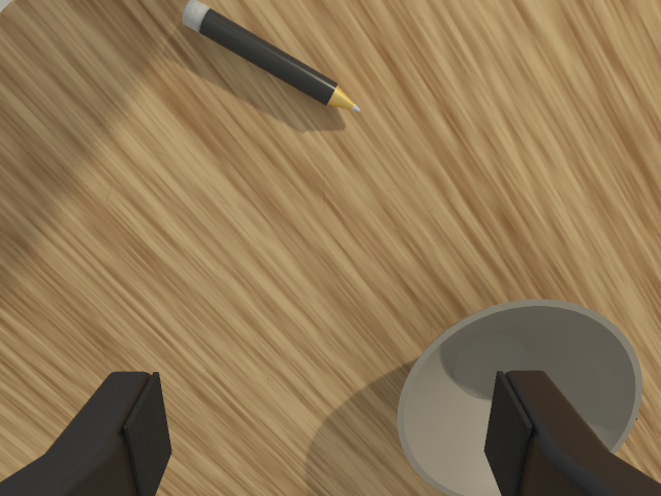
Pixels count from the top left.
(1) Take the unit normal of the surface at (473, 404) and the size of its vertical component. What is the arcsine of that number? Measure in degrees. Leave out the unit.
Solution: 51
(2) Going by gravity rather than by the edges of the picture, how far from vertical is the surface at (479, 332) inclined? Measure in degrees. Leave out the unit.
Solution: 50
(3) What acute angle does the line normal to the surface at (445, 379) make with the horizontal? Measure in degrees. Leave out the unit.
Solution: 50
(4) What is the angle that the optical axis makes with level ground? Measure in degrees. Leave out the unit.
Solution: 71
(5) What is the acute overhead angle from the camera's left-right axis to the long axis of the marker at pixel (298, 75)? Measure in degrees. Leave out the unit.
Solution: 29
